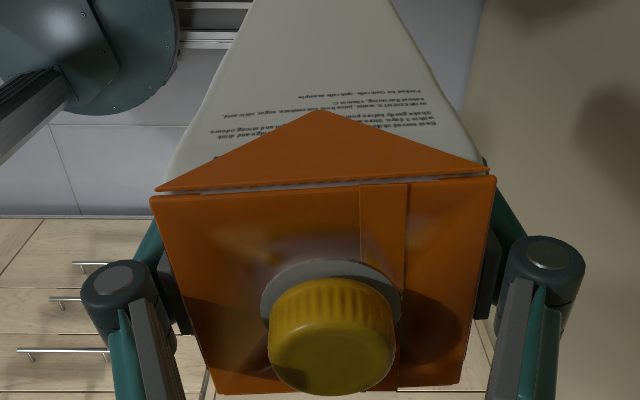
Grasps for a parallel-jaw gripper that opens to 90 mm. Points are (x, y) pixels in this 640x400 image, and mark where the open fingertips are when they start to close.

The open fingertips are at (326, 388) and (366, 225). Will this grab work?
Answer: Yes

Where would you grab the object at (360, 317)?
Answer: [[294, 211], [389, 385]]

